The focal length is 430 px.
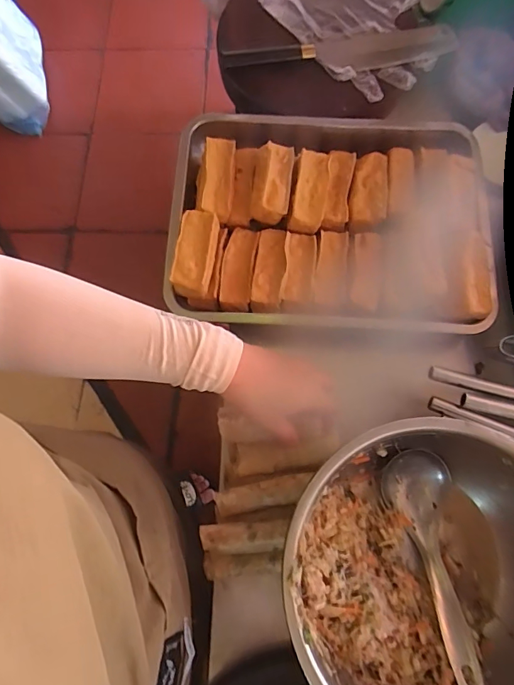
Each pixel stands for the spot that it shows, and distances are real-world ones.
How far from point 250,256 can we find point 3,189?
144.8 cm

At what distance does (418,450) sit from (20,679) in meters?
0.417

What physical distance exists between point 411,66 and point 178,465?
40.62 inches

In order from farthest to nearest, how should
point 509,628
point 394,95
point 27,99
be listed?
point 27,99 → point 394,95 → point 509,628

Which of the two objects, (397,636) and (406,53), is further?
(406,53)

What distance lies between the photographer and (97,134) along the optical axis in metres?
1.581

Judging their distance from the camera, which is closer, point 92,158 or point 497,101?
point 497,101

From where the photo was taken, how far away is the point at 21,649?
0.525 ft

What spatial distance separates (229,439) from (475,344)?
0.328m

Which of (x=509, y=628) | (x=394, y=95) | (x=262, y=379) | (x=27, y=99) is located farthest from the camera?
(x=27, y=99)

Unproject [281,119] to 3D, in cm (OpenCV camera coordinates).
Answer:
(3.2, -29.9, 57.7)

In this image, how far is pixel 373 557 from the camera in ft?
1.463

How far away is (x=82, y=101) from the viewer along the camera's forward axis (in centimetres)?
157.5

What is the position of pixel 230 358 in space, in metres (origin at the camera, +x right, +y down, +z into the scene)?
(-0.023, 0.014, 0.367)

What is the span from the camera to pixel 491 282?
0.508m

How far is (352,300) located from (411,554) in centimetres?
29.4

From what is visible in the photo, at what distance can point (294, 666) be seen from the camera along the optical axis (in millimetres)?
421

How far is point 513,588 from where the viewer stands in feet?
1.508

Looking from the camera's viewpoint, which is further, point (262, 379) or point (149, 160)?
point (149, 160)

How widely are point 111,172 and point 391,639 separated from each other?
1626 mm

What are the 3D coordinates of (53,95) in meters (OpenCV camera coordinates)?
(-0.753, -0.914, 1.597)

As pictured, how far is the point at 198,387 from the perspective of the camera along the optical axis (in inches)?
14.57

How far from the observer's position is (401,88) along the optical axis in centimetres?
58.8
